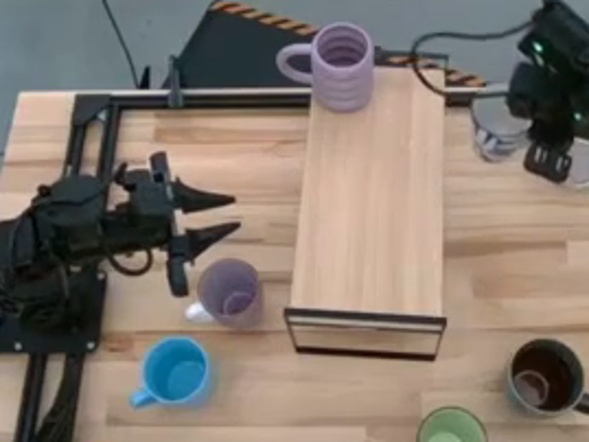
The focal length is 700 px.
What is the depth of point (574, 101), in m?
0.808
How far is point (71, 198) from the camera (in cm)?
76.4
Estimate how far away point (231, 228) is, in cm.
87.5
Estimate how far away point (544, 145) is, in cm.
84.6
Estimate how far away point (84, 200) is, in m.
0.765
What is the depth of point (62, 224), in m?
0.760
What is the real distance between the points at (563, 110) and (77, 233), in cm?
58.0
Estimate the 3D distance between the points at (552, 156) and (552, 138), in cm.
2.6
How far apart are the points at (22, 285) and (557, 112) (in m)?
0.703
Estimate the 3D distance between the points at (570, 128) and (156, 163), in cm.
51.6
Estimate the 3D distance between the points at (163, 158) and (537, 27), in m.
0.478
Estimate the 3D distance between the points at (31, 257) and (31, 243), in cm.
1.7
